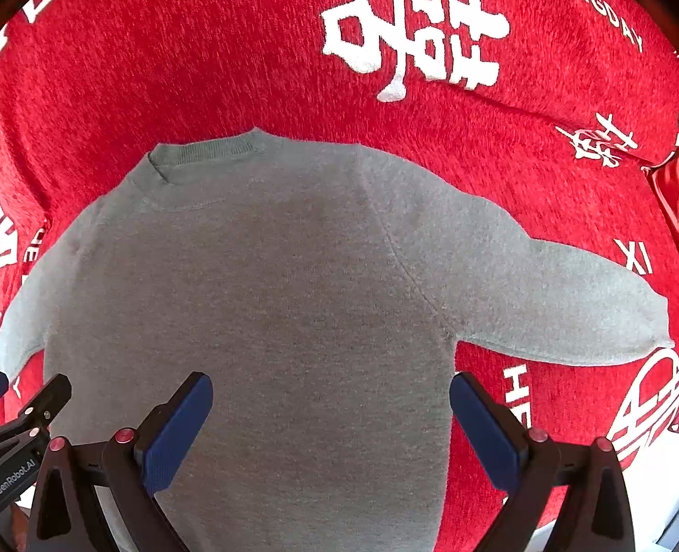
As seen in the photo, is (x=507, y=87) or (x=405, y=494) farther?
(x=507, y=87)

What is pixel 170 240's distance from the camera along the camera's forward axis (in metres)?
0.22

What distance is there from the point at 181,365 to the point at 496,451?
202mm

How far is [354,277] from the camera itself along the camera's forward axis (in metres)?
0.20

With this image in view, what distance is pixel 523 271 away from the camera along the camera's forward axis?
214 mm

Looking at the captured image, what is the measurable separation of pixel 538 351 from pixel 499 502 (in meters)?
0.14

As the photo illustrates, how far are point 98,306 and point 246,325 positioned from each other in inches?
6.35

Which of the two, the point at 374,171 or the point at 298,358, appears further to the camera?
the point at 374,171

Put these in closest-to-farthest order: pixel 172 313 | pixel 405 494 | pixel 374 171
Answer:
pixel 405 494
pixel 172 313
pixel 374 171

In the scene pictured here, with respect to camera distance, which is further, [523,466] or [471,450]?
[471,450]

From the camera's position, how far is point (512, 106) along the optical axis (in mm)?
226

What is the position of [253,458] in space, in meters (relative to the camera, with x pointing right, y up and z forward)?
(-0.058, -0.123, 0.155)

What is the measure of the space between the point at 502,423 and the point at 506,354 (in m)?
0.15

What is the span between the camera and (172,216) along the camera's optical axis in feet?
0.74

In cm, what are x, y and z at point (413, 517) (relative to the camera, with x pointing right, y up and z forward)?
(5.5, -17.0, 13.9)

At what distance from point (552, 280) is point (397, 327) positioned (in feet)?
0.56

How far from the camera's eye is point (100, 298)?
19.5 cm

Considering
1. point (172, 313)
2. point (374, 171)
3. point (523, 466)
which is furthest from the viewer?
point (374, 171)

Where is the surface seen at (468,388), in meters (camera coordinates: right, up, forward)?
(0.048, -0.041, 0.091)

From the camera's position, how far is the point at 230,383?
17.5cm

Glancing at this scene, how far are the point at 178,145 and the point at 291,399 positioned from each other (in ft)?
0.87

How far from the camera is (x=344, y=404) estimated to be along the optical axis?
171 mm

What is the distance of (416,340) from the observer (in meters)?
0.18
